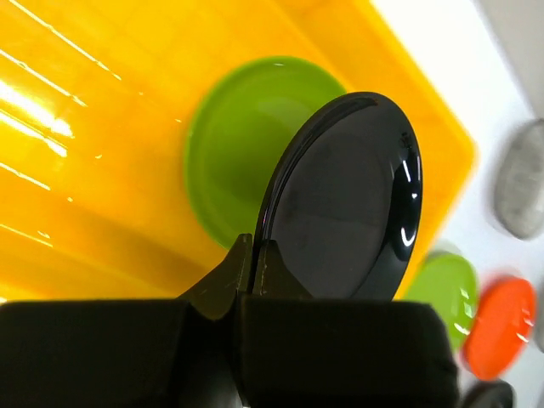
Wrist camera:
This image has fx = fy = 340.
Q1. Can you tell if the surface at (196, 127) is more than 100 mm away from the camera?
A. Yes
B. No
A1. A

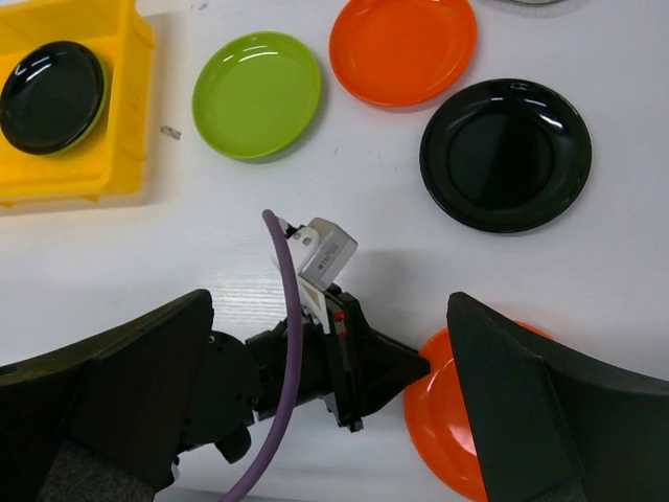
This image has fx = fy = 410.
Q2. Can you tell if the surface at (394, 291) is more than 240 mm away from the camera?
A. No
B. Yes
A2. B

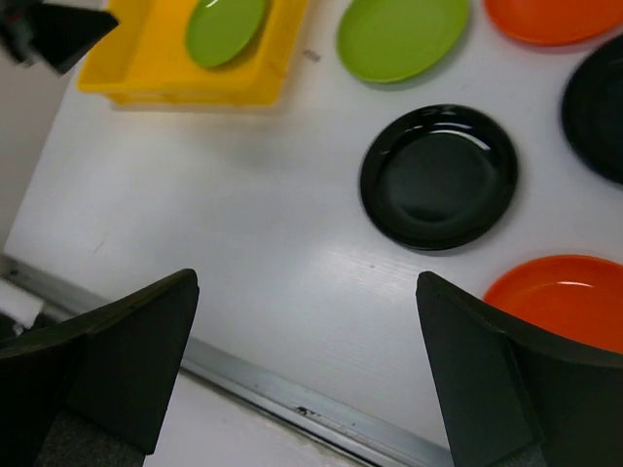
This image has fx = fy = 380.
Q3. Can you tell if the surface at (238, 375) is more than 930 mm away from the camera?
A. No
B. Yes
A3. A

